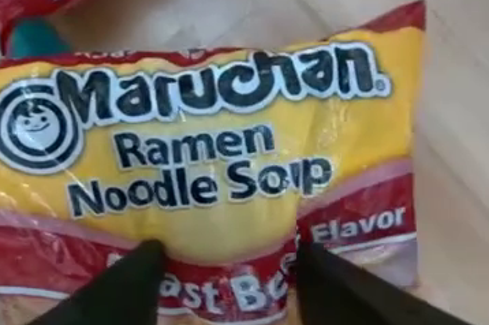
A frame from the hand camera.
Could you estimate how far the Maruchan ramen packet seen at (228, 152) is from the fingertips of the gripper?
about 32mm

